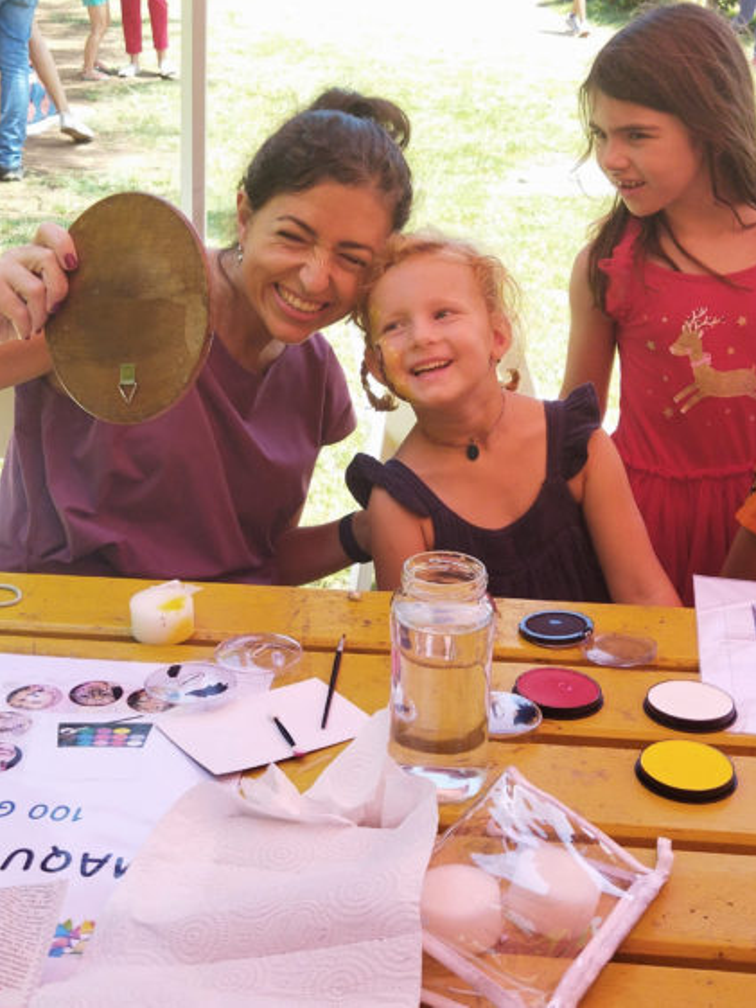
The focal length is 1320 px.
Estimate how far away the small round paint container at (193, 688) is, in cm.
139.4
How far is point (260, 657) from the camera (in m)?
1.470
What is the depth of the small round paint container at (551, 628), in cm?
154.9
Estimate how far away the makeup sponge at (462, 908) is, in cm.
101.7
